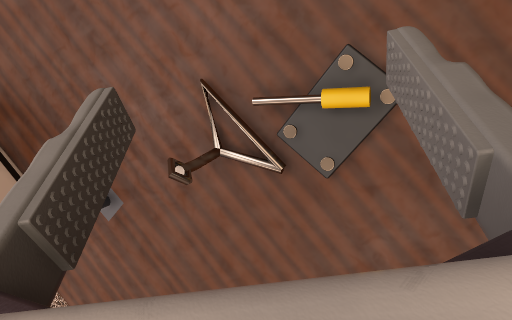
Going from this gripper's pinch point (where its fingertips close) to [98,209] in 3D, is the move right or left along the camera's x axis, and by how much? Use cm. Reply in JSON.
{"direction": "left", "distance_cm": 5.0}

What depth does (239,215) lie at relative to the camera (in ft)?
1.952

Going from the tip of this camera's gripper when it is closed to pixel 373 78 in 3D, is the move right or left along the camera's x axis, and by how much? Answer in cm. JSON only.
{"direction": "right", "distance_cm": 15.4}

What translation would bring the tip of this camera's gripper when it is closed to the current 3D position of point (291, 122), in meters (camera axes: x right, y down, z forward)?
(0.054, -0.024, 0.377)

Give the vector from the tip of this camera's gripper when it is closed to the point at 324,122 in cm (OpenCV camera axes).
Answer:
(9.7, -2.2, 35.9)

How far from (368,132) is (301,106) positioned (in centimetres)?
9.8

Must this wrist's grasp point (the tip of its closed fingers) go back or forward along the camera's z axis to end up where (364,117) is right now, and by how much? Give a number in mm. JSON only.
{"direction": "forward", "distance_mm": 338}

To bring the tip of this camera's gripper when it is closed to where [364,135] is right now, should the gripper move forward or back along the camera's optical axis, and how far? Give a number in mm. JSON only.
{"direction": "forward", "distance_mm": 343}

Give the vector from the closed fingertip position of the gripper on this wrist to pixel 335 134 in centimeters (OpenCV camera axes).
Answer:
(11.2, -0.6, 35.7)

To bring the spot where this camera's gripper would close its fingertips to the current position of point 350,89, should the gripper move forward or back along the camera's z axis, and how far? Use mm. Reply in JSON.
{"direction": "forward", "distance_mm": 317}

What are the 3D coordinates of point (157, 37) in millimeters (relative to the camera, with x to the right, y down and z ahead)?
(-158, -197, 583)

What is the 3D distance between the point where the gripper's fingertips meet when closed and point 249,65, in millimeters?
406

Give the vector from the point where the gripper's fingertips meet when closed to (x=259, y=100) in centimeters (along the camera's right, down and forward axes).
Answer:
(0.8, -5.4, 36.8)

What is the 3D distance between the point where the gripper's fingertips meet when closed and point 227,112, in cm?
40.7

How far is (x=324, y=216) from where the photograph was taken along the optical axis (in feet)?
1.771

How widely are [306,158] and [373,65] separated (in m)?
0.154

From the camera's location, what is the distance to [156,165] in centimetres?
63.8

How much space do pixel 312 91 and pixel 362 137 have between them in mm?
92

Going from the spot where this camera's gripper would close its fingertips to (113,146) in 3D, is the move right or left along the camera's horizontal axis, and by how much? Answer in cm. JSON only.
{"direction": "left", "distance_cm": 5.1}

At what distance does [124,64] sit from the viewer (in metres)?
0.618
